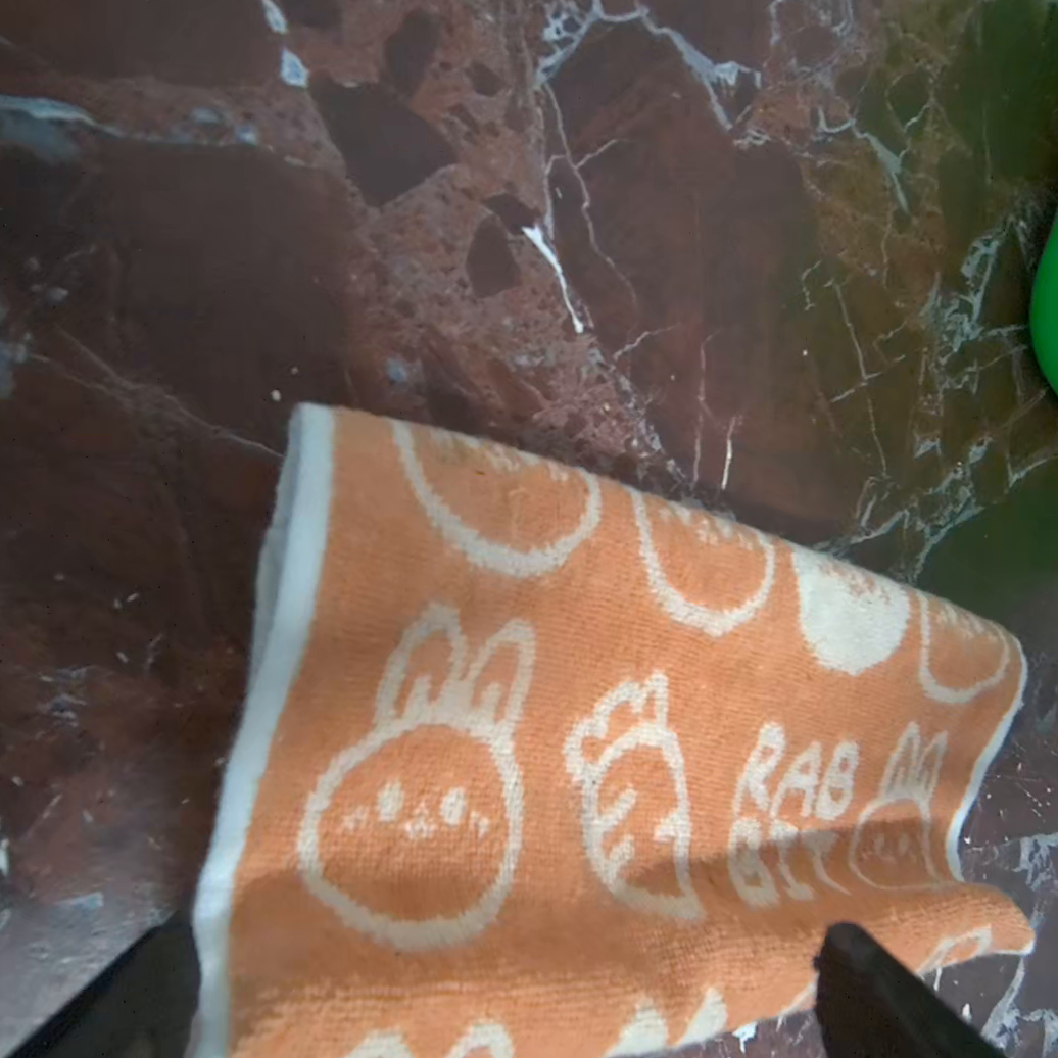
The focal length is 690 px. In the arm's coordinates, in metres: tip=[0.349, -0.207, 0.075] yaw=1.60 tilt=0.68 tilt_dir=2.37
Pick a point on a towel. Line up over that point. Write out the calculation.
Towel: at (585, 759)
Spot straight below the gripper: (373, 848)
Error right in the image ~ 0.052 m
Error up in the image ~ 0.008 m
Image right, in the arm's axes = (cos(yaw), sin(yaw)) = (cos(1.60), sin(1.60)) = (-0.029, 1.000)
Image up, in the arm's axes = (-sin(yaw), cos(yaw)) = (-1.000, -0.029)
Move = error right * image right + error up * image up = 0.052 * (-0.029, 1.000) + 0.008 * (-1.000, -0.029) = (-0.010, 0.052) m
Target = tip + move = (0.349, -0.207) + (-0.010, 0.052) = (0.339, -0.155) m
Length of the move = sqrt((-0.010)**2 + 0.052**2) = 0.053 m
Lined up before moving (within 0.02 m)? 0.053 >= 0.02, so no
